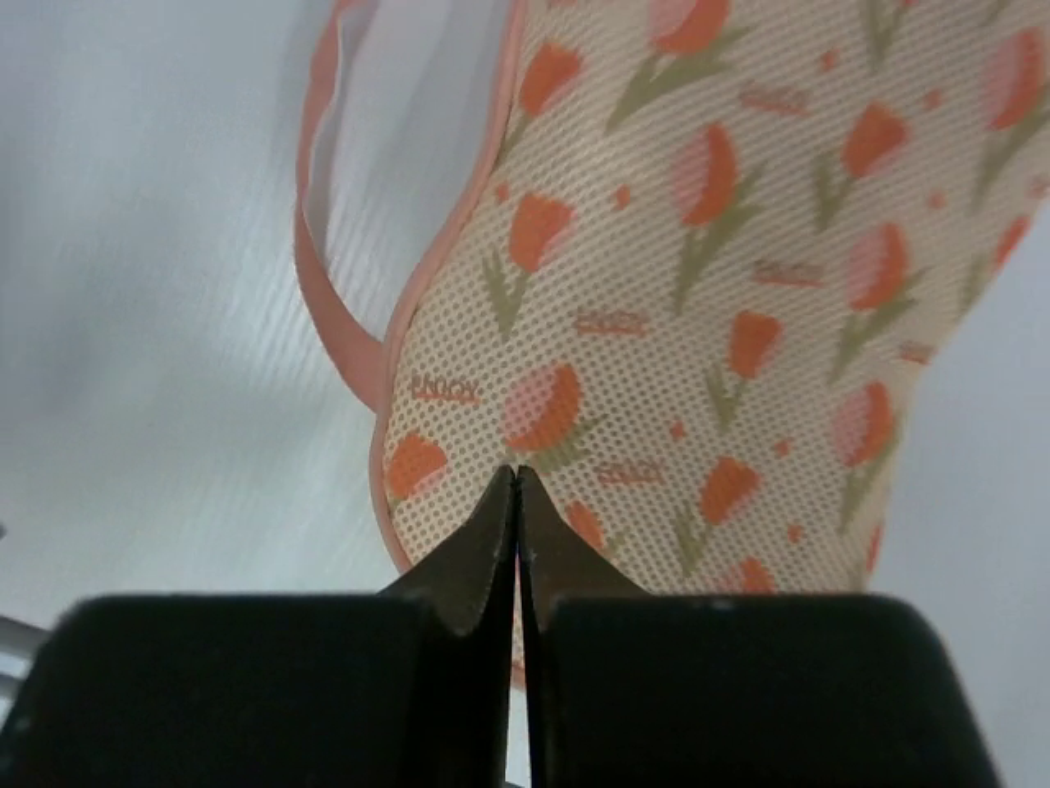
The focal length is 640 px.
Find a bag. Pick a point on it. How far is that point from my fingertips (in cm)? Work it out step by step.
Where the fingertips would meet: pixel (513, 485), depth ≈ 14.9 cm
Bag: pixel (739, 329), depth ≈ 19.6 cm
Forward = object depth − fingertip depth = 19.6 − 14.9 = 4.7 cm
Right of the fingertips ≈ 6.8 cm
Down from the fingertips ≈ -4.1 cm
Total distance = √(forward² + right² + down²) = √(4.7² + 6.8² + (-4.1)²) = 9.2 cm
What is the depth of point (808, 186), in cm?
19.1
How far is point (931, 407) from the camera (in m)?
0.253
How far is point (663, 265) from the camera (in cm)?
18.7
